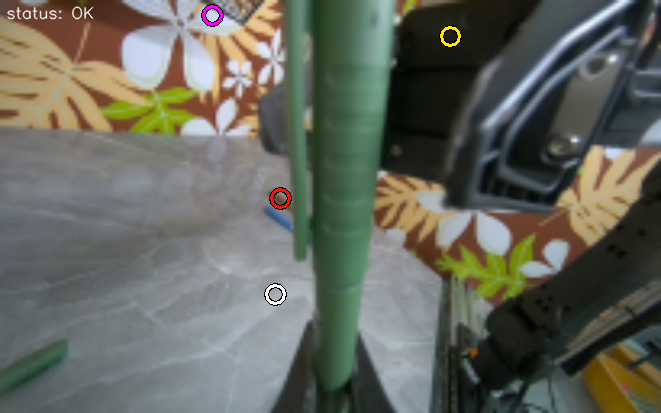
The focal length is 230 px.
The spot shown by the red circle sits 540 mm from the camera.
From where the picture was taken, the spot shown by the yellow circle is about 93 mm away.
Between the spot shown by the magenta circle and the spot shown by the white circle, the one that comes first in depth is the spot shown by the white circle.
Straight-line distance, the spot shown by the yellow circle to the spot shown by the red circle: 478 mm.
